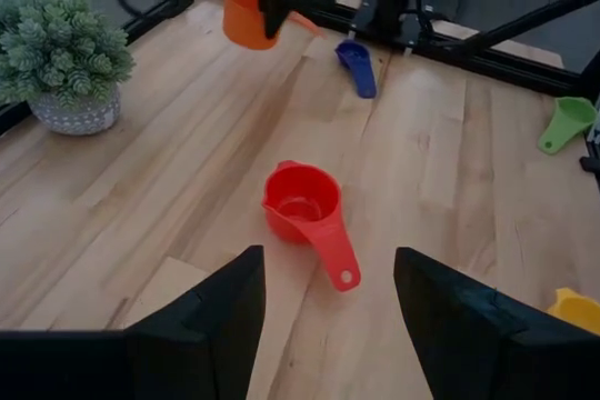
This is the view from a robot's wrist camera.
Ignoring sideways offset, the red cup located at x=302, y=190 is ahead of the fingertips along the gripper's pointing direction by 0.283m.
The end effector points straight at the yellow cup located at x=576, y=309 after shifting 0.251m to the right and 0.157m down.
To grasp the red cup located at x=302, y=190, the jaws have to slide left.
